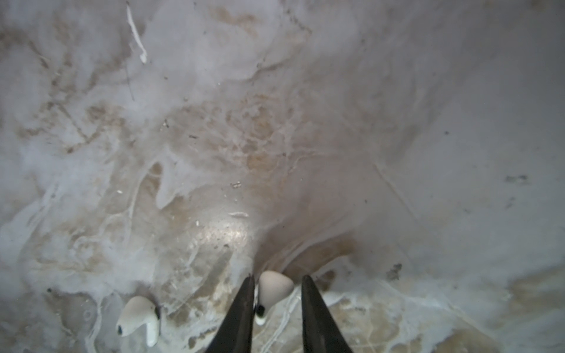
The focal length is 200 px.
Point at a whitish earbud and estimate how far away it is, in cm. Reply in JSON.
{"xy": [140, 313], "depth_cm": 10.3}
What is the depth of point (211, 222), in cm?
9.5
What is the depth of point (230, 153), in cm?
8.6
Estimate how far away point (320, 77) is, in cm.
7.5
